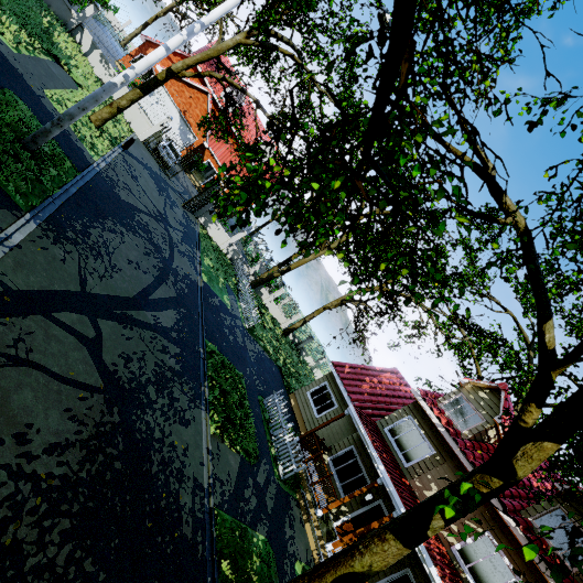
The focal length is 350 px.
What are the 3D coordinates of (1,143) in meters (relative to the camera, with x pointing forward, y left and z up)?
(8.21, 7.06, 3.58)

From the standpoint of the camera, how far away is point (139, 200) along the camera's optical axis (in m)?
16.0

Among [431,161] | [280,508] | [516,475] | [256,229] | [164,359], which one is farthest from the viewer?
[256,229]

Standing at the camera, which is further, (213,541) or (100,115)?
(100,115)

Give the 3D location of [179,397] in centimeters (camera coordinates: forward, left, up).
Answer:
(972, 319, -298)

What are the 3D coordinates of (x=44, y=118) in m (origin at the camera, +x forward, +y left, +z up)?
(11.13, 8.10, 5.65)

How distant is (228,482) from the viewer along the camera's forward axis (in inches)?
380

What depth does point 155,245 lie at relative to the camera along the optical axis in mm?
14753

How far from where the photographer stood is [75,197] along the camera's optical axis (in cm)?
1043

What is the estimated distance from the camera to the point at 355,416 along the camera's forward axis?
50.7ft

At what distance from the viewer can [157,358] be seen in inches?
383

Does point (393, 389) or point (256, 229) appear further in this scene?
point (256, 229)

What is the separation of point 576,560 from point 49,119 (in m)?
21.6

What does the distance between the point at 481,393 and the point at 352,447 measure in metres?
6.18

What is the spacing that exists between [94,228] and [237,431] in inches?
312

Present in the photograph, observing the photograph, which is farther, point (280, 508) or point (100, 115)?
point (100, 115)

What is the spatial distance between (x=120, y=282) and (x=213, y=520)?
6.78 m

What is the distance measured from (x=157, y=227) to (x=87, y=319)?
9321mm

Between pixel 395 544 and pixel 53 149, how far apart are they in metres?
14.0

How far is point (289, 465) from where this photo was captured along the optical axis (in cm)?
1470

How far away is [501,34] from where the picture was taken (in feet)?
35.9

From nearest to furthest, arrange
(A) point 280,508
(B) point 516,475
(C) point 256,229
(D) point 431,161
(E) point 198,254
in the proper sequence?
(D) point 431,161, (B) point 516,475, (A) point 280,508, (E) point 198,254, (C) point 256,229

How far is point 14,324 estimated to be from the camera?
585 cm
